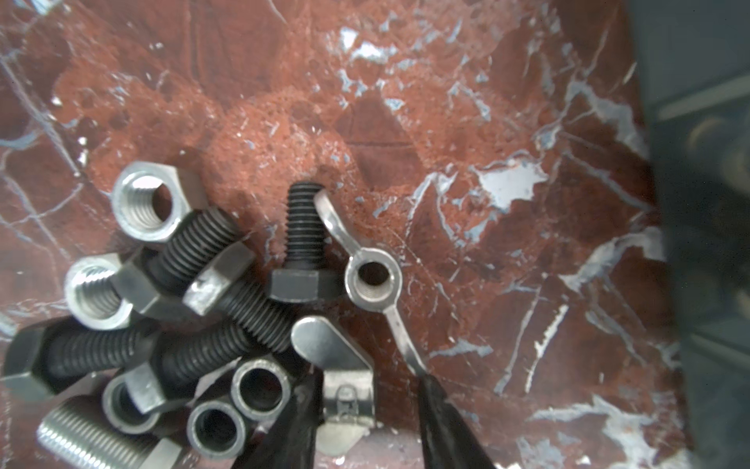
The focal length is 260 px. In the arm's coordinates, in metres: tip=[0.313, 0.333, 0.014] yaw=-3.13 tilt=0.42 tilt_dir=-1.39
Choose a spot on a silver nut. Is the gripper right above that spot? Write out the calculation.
Silver nut: pixel (141, 178)
Where the gripper would land: (362, 387)
Error right in the image ~ -0.070 m
Error up in the image ~ 0.069 m
Image right, in the arm's axes = (cos(yaw), sin(yaw)) = (cos(-3.13), sin(-3.13)) = (-1.000, -0.012)
Image up, in the arm's axes = (-sin(yaw), cos(yaw)) = (0.012, -1.000)
Move = error right * image right + error up * image up = -0.070 * (-1.000, -0.012) + 0.069 * (0.012, -1.000) = (0.071, -0.068) m
New position = tip + move = (0.313, 0.333) + (0.071, -0.068) = (0.384, 0.265) m
Distance to move = sqrt(0.071**2 + (-0.068)**2) = 0.098 m
Lined up (within 0.02 m)? 0.098 >= 0.02, so no
